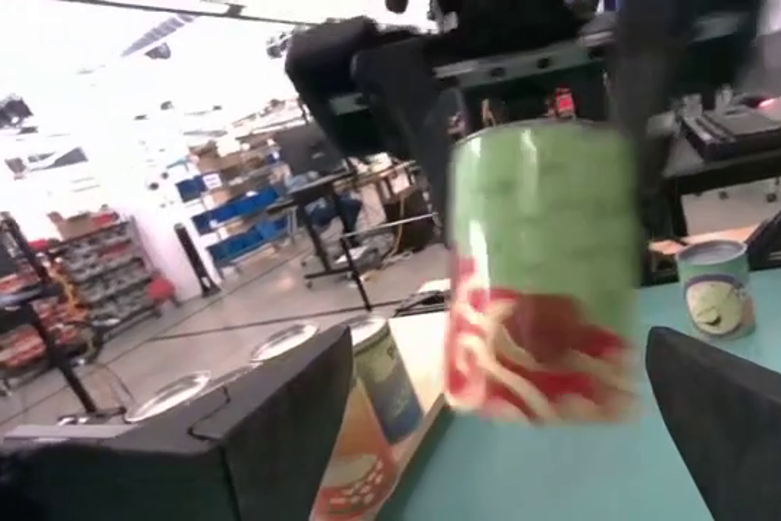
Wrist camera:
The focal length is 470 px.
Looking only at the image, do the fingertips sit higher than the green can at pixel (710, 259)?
No.

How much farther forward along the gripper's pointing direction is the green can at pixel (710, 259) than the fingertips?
12.9 inches more.

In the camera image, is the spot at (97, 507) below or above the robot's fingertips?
In the camera image, the spot at (97, 507) is below the robot's fingertips.

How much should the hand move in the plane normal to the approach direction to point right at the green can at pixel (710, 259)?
Move the gripper 9.0 inches to the right and 3.7 inches down.

